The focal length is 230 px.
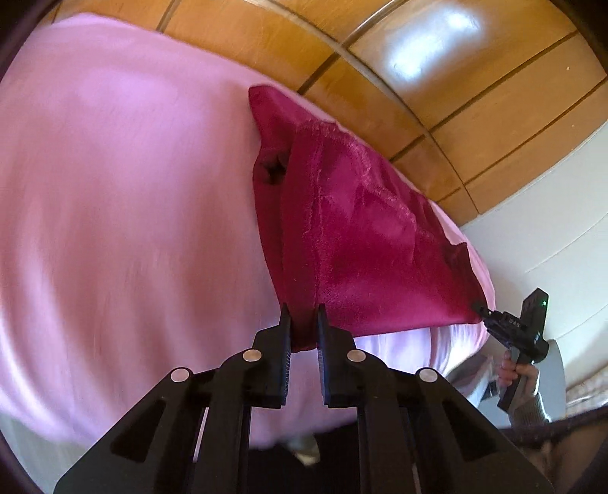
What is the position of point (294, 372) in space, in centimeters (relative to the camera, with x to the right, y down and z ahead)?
(-0.7, 8.2, 14.2)

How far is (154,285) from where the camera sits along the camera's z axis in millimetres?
106

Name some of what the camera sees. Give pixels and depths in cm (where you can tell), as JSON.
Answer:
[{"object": "pink bedspread", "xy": [125, 197], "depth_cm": 11.0}, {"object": "crimson garment", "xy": [365, 243]}, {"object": "wooden panelled wall", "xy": [437, 76], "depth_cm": 41.7}]

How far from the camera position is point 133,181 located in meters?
0.116

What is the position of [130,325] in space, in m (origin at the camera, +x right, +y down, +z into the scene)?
(-0.088, 0.037, 0.089)

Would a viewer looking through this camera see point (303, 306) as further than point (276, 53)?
No

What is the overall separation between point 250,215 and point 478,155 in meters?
0.951

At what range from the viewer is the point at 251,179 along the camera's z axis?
19.0cm

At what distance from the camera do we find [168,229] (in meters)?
0.123

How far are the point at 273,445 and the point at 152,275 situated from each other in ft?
0.418

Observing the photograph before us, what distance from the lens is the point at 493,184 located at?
0.821 meters

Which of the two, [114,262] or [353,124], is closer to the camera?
[114,262]

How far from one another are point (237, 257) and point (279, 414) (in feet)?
0.351

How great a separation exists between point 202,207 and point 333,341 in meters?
0.119

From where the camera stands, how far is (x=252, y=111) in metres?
0.244

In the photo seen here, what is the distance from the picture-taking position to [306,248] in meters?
0.131

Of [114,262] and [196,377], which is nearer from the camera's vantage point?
[196,377]

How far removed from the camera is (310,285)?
0.402ft
